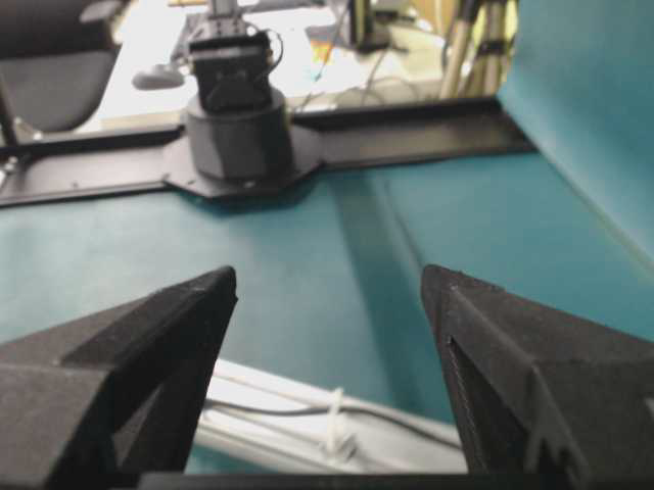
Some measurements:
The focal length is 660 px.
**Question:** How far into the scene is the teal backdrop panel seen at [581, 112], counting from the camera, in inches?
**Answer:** 30.9 in

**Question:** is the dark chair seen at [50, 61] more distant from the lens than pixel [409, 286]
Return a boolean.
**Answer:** true

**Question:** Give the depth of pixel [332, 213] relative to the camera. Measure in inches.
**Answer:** 29.6 in

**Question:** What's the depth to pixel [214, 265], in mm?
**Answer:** 681 mm

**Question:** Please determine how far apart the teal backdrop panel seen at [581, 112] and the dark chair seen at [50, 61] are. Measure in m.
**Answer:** 1.724 m

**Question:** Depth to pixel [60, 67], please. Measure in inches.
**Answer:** 77.6 in

